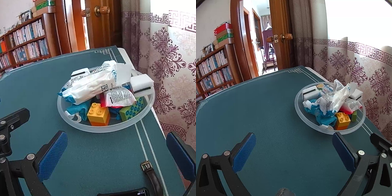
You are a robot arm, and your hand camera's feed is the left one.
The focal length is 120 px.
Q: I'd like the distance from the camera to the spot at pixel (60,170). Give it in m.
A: Looks like 0.175m.
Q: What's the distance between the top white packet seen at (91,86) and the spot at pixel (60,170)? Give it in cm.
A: Close to 16.3cm.
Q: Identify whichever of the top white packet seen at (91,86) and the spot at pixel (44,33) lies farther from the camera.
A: The spot at pixel (44,33), I'd say.
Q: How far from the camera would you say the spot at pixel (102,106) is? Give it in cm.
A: I'd say 20.9cm.
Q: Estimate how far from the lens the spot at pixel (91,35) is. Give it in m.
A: I'd say 0.613m.
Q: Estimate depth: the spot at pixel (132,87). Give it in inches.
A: The camera is 8.9in from the spot at pixel (132,87).
